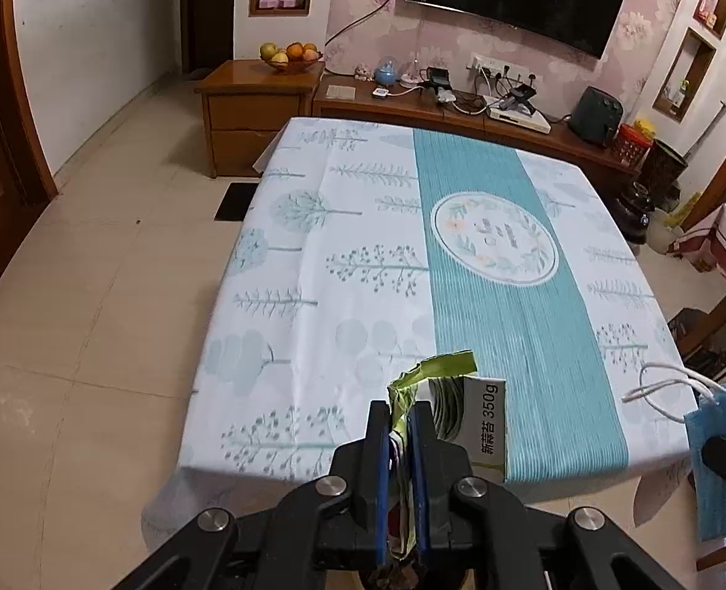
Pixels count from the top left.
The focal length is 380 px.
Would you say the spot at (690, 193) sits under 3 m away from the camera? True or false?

true

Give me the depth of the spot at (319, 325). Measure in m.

0.40 m

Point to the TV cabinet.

(451, 116)

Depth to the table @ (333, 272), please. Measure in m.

0.45 m

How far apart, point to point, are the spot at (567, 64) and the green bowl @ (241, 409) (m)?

I can't answer that: there isn't a green bowl in the photo.

